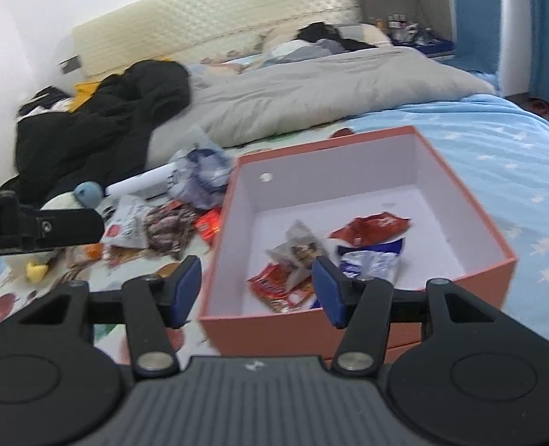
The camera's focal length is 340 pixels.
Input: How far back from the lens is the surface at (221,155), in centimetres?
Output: 61.7 cm.
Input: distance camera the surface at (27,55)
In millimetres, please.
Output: 1710 mm.
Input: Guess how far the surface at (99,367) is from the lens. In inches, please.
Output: 2.1 in.
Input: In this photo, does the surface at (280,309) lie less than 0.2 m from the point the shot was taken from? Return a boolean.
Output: False
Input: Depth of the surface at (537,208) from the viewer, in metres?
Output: 0.440 m.
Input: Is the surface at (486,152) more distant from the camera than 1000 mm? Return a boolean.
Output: False
